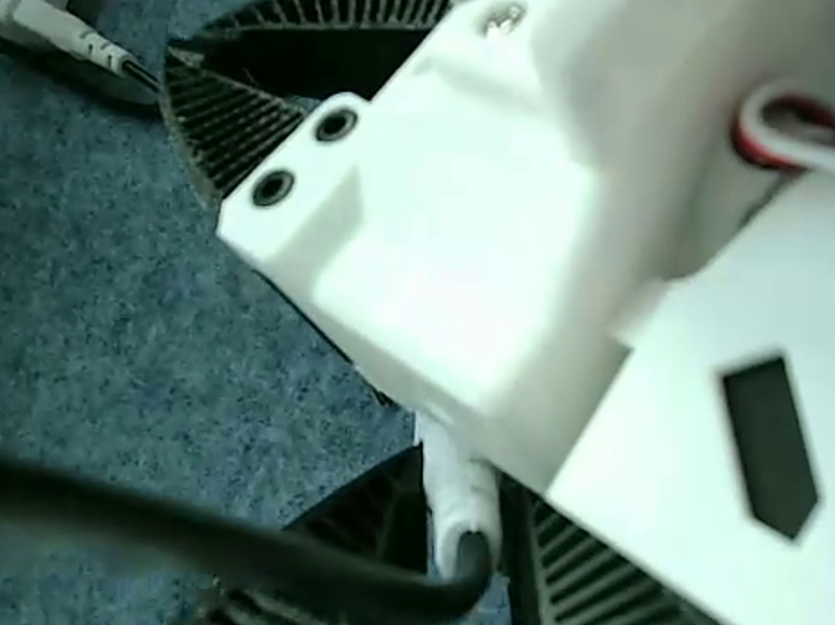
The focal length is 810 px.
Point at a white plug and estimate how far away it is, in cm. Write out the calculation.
Location: (454, 503)
Opposite edges: (425, 495), (497, 485)
Apparent span = √((497 - 425)² + (495 - 485)²) = 73 px
Real span ≈ 1.1 cm
Distance = focal length · real span / apparent span = 810 · 1.1 / 73 = 12.2 cm
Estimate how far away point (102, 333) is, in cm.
27.8
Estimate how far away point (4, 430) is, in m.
0.280
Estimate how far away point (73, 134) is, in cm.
29.8
